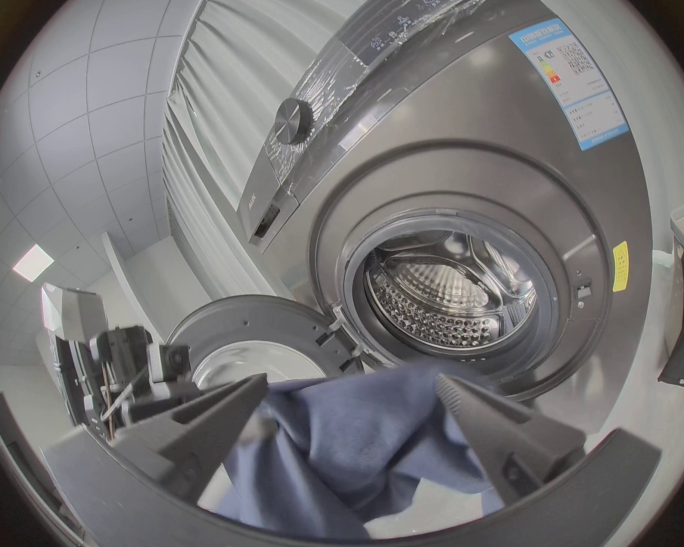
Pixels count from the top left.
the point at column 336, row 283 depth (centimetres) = 34
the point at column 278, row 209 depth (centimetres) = 30
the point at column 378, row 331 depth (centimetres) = 38
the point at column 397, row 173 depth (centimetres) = 19
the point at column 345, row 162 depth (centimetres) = 20
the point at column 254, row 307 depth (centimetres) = 33
